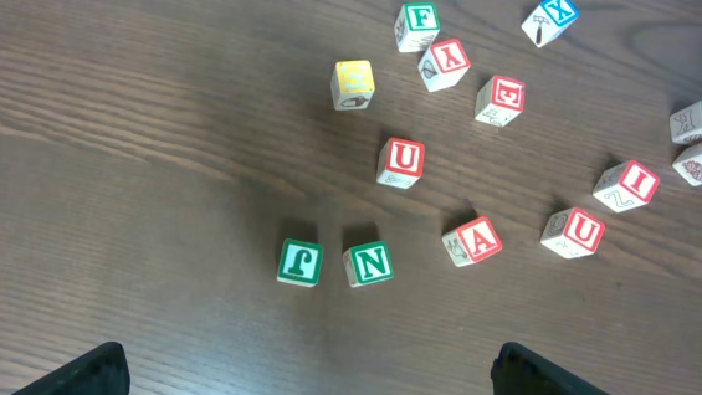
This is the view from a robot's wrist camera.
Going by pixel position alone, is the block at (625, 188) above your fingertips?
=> yes
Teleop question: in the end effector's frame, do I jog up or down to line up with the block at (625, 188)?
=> down
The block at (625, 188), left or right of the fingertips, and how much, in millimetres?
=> 276 to the right
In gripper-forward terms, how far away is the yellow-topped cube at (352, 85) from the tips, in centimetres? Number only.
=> 29.3
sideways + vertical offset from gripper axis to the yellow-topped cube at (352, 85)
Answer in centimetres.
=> 3.9 to the right, 2.7 up
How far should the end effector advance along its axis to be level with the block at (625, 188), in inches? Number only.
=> 10.0
